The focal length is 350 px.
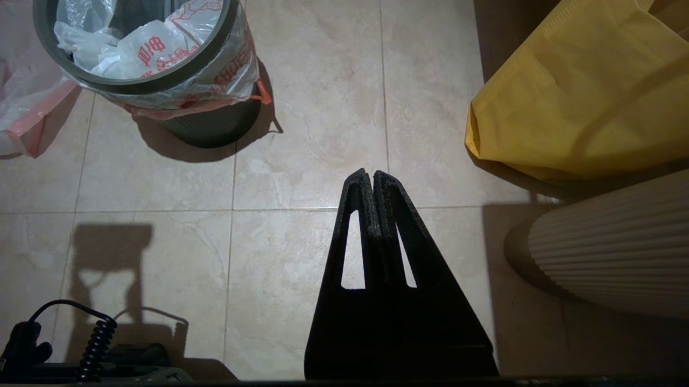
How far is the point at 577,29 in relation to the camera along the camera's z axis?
42.2cm

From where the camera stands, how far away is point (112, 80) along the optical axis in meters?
0.429

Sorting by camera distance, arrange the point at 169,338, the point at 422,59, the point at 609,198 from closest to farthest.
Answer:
the point at 609,198 < the point at 169,338 < the point at 422,59

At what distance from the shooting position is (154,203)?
0.672 m

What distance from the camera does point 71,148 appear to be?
70.0cm

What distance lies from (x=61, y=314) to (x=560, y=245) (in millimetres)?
846

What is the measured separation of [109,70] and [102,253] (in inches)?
14.58

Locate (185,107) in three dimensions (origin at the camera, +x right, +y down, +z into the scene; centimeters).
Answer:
(-23.1, -12.7, 50.0)

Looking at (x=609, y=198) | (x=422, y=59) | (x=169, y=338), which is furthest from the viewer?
(x=422, y=59)

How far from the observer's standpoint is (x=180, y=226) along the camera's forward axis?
2.170 feet

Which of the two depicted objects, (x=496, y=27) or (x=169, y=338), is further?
(x=496, y=27)

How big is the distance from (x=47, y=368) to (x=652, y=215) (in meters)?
0.687

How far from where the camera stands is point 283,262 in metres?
0.646

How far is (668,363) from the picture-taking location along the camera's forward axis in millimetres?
609

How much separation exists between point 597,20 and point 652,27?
5.8cm

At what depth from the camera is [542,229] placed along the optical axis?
0.538m

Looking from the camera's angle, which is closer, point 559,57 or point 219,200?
point 559,57

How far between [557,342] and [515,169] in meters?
0.329

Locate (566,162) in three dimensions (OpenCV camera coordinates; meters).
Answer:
(0.340, -0.050, 0.530)

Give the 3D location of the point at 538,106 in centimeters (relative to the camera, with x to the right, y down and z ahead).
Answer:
(29.2, -13.3, 52.0)

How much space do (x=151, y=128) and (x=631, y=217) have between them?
81.6 centimetres

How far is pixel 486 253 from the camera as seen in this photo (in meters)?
0.653

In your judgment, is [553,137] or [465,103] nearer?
[553,137]
